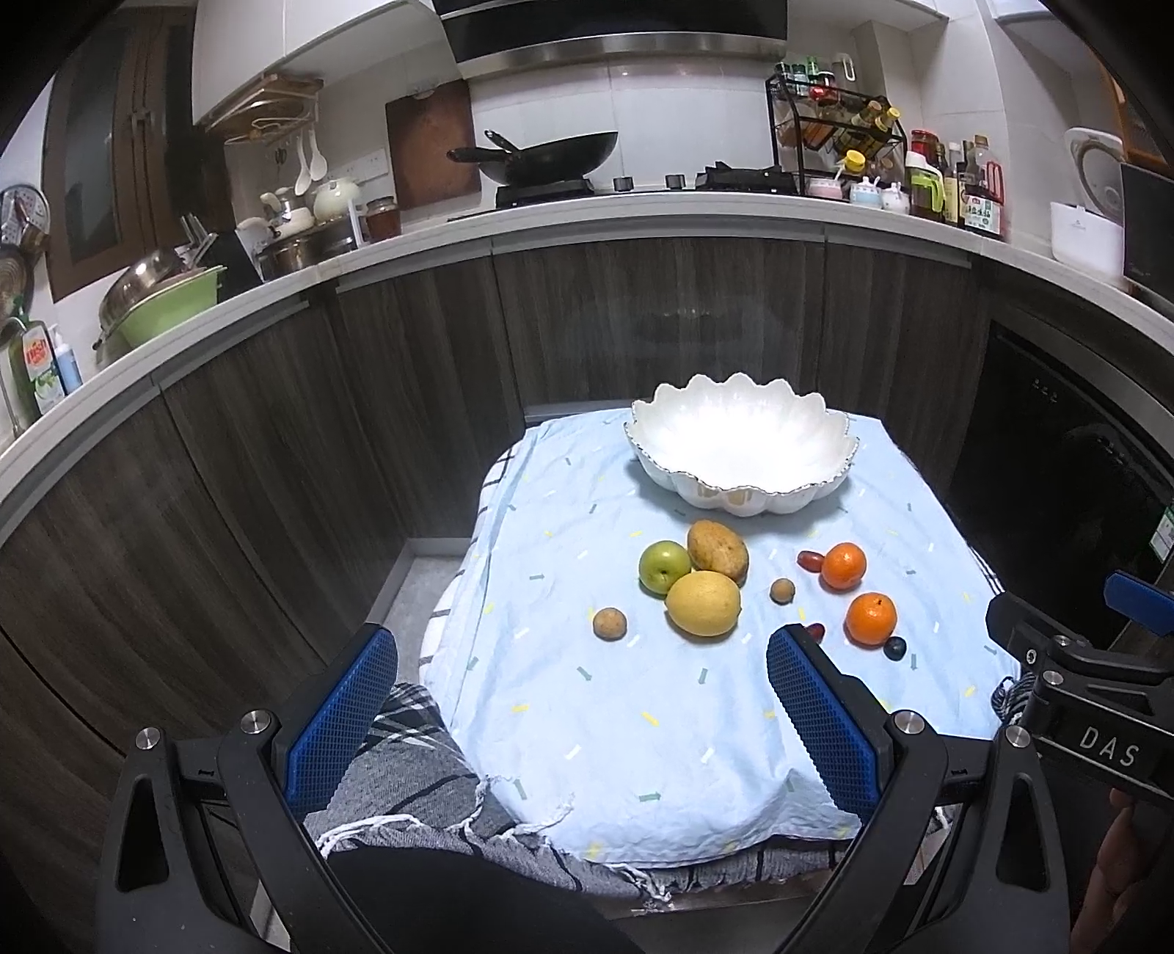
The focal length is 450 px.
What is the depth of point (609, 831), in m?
0.234
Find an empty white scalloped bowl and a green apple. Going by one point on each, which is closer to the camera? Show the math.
Empty white scalloped bowl: at (742, 448), depth ≈ 56.9 cm
Green apple: at (665, 566), depth ≈ 38.0 cm
Depths: 38.0 < 56.9
Closer: green apple
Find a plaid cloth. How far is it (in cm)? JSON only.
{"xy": [412, 778], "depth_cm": 22.4}
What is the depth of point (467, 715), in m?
0.312
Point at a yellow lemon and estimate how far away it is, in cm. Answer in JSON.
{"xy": [703, 602], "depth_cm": 33.2}
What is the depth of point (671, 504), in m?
0.500
